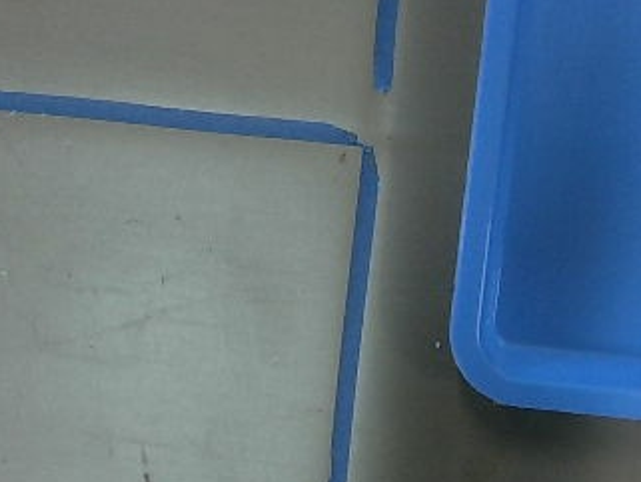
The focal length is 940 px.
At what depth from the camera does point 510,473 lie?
0.485 m

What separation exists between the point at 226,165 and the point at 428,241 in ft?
0.356

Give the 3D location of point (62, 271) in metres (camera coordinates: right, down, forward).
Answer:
(-0.133, 0.016, 0.489)

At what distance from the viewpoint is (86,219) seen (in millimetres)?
483

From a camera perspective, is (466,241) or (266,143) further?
(266,143)

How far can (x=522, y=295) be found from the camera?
0.471 meters

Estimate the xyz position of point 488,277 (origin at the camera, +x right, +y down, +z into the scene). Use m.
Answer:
(0.083, 0.018, 0.462)

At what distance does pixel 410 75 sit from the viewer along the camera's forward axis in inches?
18.04

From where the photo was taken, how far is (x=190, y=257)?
482mm

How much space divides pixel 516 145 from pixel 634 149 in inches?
2.27

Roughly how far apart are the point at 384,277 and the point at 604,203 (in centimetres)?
11.5

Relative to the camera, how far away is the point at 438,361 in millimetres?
481

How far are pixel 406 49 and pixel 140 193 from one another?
15.1 centimetres

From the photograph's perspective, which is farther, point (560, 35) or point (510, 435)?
point (510, 435)

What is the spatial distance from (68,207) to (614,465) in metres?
0.312

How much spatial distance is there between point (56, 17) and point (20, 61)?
29mm

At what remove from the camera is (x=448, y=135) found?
46.2 centimetres

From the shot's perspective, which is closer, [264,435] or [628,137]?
[628,137]

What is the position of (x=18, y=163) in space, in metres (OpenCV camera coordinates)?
(-0.153, -0.039, 0.481)

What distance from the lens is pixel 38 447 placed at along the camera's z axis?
1.657ft

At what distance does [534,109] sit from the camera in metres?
0.455
